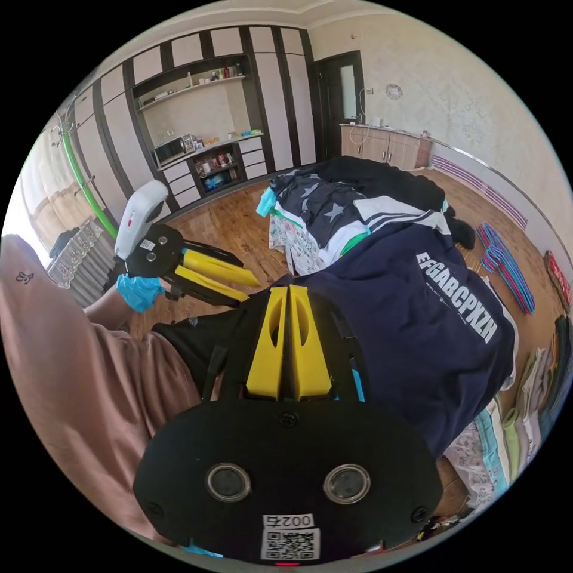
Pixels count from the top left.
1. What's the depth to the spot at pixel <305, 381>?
0.06 meters
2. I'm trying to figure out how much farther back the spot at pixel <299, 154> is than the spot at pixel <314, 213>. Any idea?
2.32 meters
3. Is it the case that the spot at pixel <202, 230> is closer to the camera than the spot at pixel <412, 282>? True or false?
False
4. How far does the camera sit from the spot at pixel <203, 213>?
2.58 meters
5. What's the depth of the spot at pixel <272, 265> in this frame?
1.55 meters
